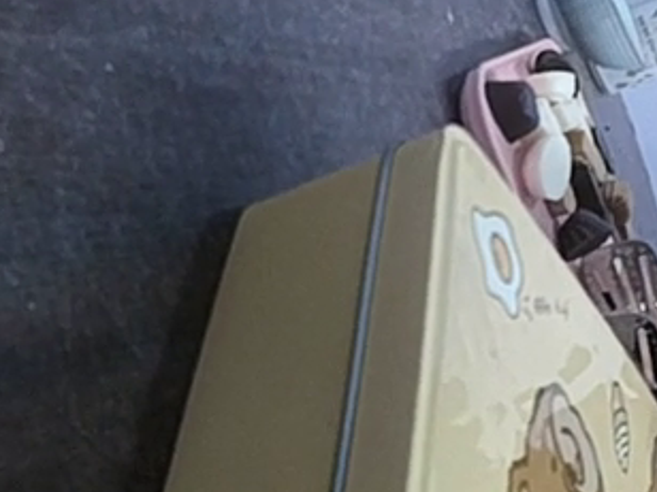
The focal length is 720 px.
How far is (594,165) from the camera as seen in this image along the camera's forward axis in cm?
40.2

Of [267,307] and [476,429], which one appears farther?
[267,307]

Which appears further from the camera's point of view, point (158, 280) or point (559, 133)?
point (559, 133)

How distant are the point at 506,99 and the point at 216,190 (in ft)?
0.658

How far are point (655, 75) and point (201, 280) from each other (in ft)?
1.902

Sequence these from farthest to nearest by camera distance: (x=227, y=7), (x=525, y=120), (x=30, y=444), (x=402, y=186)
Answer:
(x=525, y=120), (x=227, y=7), (x=402, y=186), (x=30, y=444)

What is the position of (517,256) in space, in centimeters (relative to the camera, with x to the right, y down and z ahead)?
(3.8, 0.2, 14.1)

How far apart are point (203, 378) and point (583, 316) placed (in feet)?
0.310

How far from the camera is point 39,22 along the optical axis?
125 mm

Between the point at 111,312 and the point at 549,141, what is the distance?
0.829 ft

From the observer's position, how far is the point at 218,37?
171mm

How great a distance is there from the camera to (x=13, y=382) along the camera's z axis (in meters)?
0.103

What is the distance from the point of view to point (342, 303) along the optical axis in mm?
115

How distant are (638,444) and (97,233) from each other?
6.12 inches

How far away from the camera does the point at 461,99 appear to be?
29.4cm

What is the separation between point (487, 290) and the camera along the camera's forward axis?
123mm

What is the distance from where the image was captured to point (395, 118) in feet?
0.788

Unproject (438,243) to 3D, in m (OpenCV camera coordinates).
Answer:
(0.017, 0.000, 0.112)

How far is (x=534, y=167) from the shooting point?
319 millimetres

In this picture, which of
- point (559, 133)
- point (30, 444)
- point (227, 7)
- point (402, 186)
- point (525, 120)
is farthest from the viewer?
point (559, 133)

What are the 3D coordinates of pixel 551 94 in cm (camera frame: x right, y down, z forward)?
(12.1, -8.2, 37.3)

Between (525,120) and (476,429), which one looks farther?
(525,120)

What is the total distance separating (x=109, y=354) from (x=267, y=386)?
0.029m
